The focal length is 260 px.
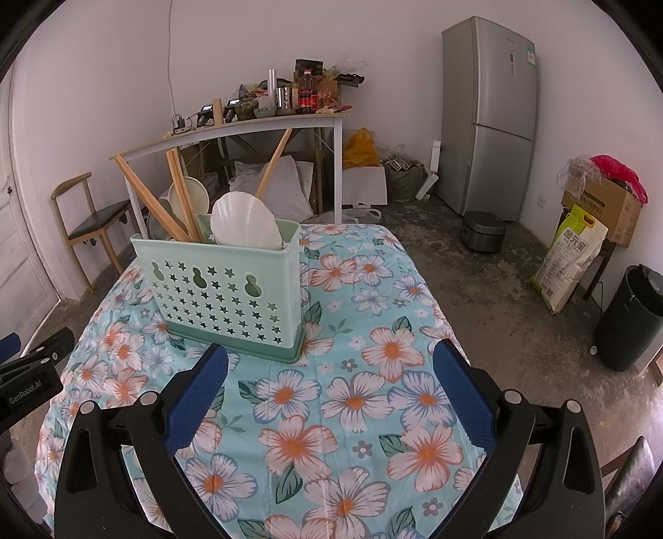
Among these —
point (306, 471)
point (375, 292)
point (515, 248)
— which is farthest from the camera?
point (515, 248)

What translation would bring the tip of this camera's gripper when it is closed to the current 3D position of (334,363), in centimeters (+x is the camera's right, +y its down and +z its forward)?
(0.6, 5.9, 13.2)

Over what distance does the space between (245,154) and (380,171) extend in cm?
112.9

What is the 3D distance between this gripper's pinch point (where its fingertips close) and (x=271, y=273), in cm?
9.3

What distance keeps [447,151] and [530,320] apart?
4.981 feet

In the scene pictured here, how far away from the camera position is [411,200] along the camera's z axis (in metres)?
2.021

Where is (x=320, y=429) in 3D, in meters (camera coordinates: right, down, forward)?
(-0.007, 0.141, 0.200)

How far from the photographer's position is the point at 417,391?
0.223 m

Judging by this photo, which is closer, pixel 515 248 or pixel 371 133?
pixel 515 248

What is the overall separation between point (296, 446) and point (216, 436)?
7.5 centimetres

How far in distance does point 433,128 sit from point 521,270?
142.6 cm

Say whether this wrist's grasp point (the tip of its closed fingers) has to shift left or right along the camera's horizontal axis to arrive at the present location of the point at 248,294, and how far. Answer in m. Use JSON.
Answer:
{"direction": "left", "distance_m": 0.072}

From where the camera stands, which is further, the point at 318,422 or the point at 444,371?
the point at 318,422

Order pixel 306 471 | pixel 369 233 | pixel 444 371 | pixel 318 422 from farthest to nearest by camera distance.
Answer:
pixel 369 233 → pixel 318 422 → pixel 306 471 → pixel 444 371

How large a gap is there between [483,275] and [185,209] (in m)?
1.379

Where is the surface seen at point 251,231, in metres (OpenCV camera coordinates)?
(-0.058, -0.033, 0.186)

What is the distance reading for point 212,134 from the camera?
0.868 m

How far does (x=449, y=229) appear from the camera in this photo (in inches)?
62.89

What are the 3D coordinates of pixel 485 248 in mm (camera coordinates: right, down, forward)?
(943, -155, 1306)

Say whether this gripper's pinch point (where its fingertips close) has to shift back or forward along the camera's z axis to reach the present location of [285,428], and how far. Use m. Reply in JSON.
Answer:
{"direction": "forward", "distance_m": 0.071}

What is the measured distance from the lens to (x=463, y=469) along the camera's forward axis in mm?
151

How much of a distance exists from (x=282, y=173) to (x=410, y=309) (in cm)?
135.9

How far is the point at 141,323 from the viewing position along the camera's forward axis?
282 mm

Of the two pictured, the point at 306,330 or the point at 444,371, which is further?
the point at 306,330

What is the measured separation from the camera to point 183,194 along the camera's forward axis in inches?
9.27

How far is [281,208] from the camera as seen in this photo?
5.009 feet

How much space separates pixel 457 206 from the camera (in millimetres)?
1757
